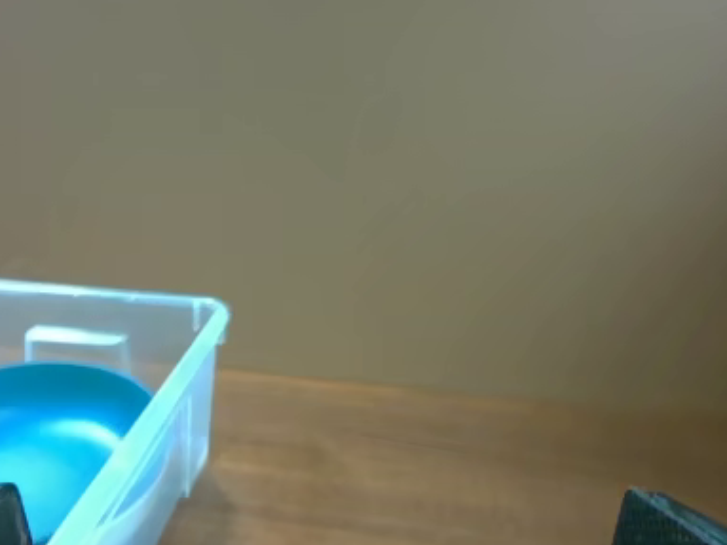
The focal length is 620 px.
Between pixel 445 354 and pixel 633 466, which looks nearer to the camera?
pixel 633 466

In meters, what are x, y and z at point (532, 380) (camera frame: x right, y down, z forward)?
(0.178, 0.115, 0.656)

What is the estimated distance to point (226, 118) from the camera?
1.943ft

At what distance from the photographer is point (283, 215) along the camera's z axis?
0.620 m

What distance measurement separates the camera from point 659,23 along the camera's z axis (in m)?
0.533

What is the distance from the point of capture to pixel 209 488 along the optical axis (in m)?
0.484

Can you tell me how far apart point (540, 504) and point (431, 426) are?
13.3 centimetres

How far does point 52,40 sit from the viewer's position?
579 mm

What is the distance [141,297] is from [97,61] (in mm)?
243

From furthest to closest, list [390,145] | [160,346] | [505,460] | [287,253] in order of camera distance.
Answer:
[287,253], [390,145], [505,460], [160,346]

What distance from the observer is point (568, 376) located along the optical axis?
652mm

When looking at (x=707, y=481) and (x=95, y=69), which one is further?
(x=95, y=69)

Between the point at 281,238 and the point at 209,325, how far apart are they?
0.183 m

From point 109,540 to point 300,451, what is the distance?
235 mm

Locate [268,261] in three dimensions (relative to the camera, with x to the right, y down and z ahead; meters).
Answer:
(-0.099, -0.012, 0.637)

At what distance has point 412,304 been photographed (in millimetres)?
639

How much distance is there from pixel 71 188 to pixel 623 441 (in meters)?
0.609

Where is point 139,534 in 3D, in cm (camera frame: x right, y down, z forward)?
(-14.1, 16.5, 37.7)

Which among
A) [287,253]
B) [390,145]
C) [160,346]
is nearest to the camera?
[160,346]

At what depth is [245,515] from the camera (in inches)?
18.03

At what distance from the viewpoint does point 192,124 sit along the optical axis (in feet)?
1.957

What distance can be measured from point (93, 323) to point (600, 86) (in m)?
0.487

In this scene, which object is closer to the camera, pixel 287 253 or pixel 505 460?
pixel 505 460
